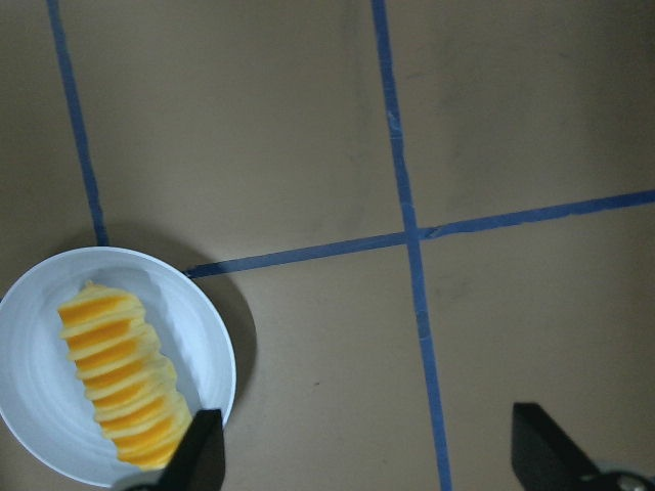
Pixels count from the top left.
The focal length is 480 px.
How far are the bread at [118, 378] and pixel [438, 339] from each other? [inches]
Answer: 10 in
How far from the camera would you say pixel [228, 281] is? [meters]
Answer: 0.39 m
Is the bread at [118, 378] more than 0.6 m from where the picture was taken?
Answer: no
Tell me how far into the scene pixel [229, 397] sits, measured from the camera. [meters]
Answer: 0.38 m
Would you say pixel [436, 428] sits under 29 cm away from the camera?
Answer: no
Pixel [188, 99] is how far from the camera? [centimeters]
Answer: 37 cm
